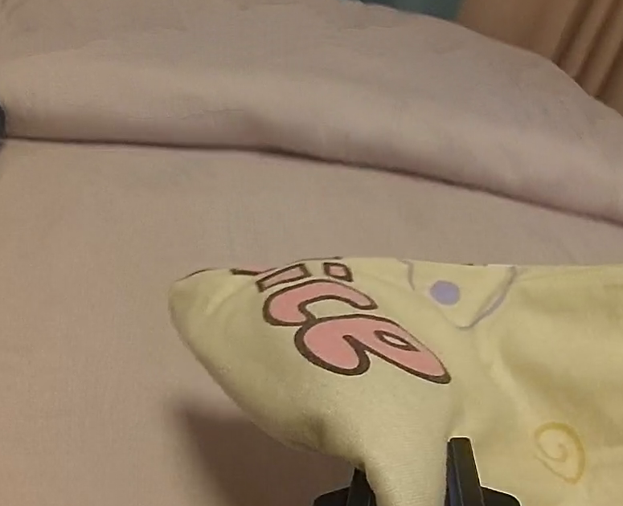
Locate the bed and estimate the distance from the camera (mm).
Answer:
(21, 417), 261 mm

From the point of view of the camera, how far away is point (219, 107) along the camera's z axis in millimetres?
539

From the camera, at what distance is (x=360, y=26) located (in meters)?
0.93

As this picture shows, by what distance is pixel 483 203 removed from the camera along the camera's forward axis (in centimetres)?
60.2

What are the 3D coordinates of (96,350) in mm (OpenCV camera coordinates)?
(-151, 60, 316)

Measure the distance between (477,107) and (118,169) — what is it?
1.604 feet

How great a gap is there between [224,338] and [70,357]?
226 millimetres

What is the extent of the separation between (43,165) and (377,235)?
37.2 centimetres

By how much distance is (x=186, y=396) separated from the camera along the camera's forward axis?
0.993ft

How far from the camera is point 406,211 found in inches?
21.38

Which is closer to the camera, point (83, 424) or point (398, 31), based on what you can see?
point (83, 424)

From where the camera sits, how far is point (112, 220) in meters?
0.43

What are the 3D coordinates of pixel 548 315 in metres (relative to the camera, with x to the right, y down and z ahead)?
(0.093, 0.023, 0.179)

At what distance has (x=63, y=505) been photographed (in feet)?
0.74

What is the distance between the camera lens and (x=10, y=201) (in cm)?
42.9

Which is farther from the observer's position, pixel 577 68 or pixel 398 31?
pixel 577 68

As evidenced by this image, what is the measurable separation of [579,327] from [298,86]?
47.3cm

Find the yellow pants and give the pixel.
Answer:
(504, 384)

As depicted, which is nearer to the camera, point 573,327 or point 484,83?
point 573,327
